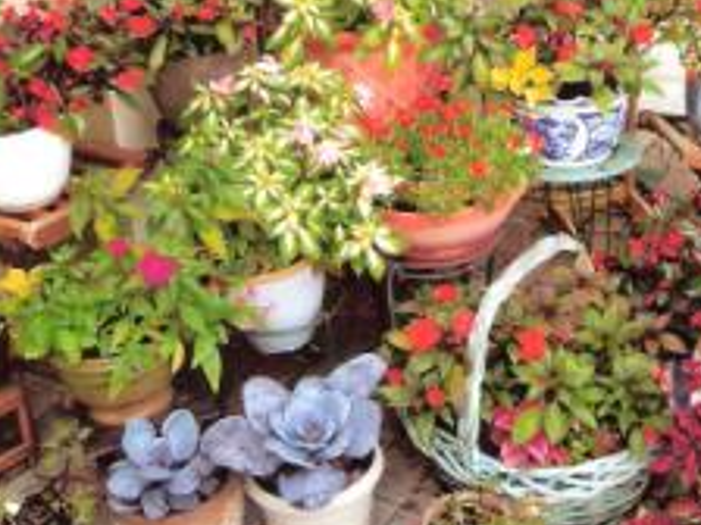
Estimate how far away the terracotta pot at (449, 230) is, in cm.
285.7
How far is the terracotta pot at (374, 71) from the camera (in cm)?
305.7
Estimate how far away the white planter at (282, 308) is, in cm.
285.2
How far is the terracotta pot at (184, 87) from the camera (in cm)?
307.0
